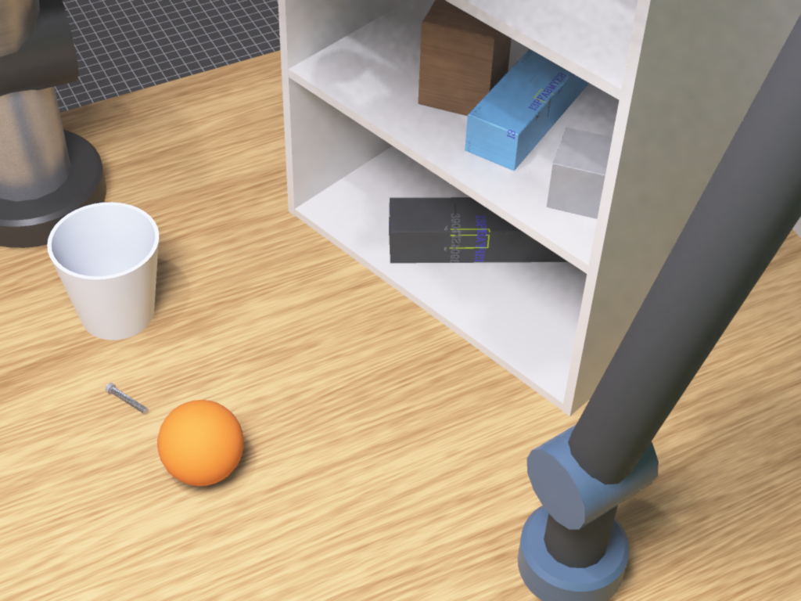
depth reading for the cube at (579, 173) = 99 cm
the cup at (105, 253) z distance from camera = 116 cm
farther item, pixel (608, 36) vs pixel (243, 291) = Pixel (243, 291)
depth at the bolt at (125, 397) = 109 cm
the block at (459, 59) z-depth = 105 cm
depth reading for pixel (488, 545) = 101 cm
the cube at (579, 173) to the block at (459, 59) dist = 15 cm
